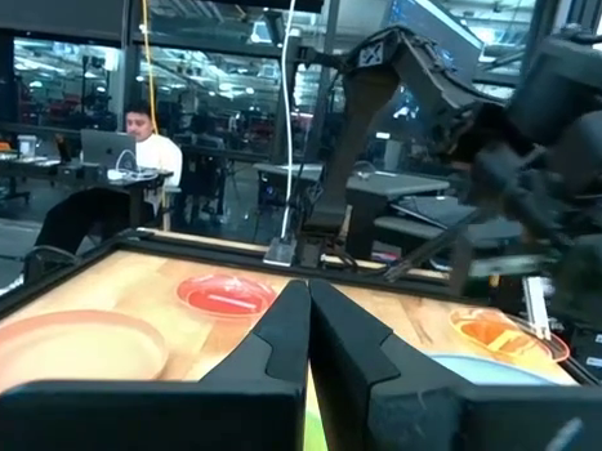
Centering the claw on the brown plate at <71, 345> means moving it twenty-three centimetres to the left and twenty-four centimetres down.
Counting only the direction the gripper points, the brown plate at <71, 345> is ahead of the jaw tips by thirty centimetres.
